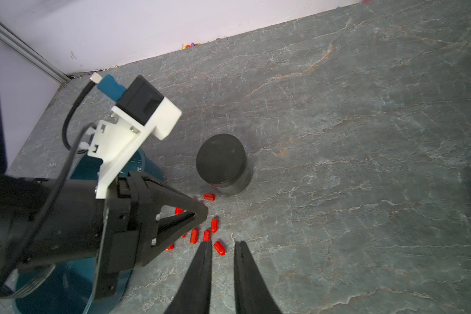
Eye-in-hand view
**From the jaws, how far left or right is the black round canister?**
The lateral move that lines the hand up with the black round canister is 0.002 m right.

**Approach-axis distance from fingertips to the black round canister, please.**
The approach-axis offset between the TCP and the black round canister is 0.130 m.

